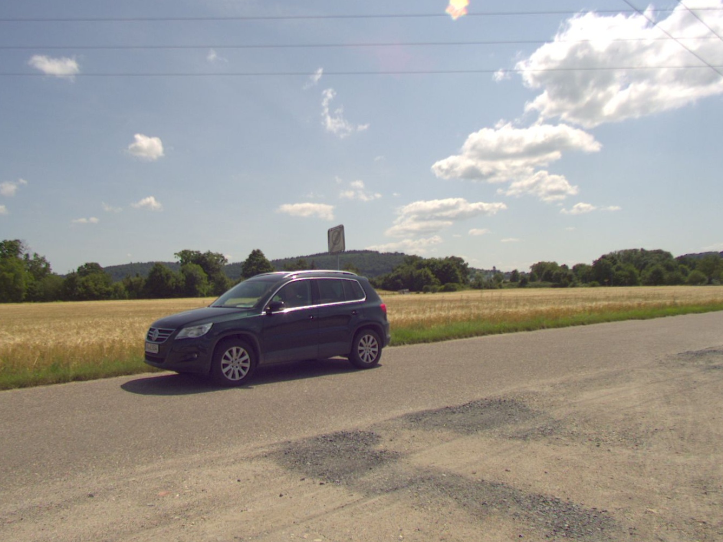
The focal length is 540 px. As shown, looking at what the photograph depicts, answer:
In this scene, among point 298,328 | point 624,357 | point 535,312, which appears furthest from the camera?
point 535,312

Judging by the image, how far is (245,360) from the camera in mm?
7593

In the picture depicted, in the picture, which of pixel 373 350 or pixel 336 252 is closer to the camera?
pixel 373 350

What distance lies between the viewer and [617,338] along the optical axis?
1481 centimetres

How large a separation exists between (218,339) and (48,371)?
160 inches

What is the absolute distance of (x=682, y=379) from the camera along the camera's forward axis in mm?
8641

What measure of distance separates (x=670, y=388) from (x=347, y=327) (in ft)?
15.0

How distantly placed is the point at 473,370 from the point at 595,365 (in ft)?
7.99

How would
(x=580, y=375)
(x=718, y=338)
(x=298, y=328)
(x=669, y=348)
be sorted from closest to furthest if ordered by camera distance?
(x=298, y=328) → (x=580, y=375) → (x=669, y=348) → (x=718, y=338)

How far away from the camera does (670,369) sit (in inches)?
390

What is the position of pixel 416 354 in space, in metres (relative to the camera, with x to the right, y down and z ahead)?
(1.13, 1.70, 11.60)

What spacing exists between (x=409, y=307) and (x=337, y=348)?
1.83 m

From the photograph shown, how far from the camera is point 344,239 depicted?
13377 millimetres

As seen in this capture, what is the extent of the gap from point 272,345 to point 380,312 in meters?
2.25

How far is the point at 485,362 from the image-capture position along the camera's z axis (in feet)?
33.1

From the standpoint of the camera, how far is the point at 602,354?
11.6 meters

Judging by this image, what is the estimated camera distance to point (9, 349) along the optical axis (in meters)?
8.91

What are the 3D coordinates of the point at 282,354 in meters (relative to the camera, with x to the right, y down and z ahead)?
(-1.19, 1.21, 8.01)

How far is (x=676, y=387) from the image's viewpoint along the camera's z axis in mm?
8013

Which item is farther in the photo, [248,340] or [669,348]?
[669,348]

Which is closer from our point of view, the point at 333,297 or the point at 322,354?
the point at 322,354

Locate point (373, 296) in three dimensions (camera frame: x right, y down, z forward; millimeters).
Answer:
(184, 426, 9494)

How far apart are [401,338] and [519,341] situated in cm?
539
